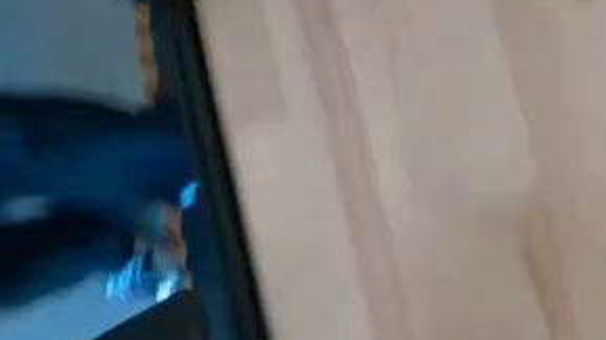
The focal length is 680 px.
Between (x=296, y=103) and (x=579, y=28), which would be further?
(x=296, y=103)

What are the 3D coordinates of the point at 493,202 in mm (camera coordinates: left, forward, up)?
(-111, 389, -19)

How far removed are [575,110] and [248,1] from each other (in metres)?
0.225

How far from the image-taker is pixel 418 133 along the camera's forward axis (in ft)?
1.350

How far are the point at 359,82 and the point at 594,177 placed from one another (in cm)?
15.2

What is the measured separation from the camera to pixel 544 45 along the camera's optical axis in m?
0.383

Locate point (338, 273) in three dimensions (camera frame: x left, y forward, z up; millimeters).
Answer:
(-23, 428, -65)

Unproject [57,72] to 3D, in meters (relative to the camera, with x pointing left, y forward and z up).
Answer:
(0.548, 1.623, 0.217)

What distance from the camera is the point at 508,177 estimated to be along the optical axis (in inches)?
15.21

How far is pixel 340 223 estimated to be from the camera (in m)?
0.430

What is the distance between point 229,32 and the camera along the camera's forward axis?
475mm

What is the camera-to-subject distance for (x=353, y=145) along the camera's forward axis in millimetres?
430

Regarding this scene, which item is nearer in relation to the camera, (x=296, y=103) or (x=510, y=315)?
(x=510, y=315)

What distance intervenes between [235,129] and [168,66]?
6.8 centimetres

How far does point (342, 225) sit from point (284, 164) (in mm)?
57

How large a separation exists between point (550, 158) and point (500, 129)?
3.4cm

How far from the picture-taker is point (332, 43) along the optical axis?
0.441m

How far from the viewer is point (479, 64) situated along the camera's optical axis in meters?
0.398

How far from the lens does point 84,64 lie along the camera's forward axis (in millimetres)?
1589

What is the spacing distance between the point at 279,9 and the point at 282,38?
0.064 ft
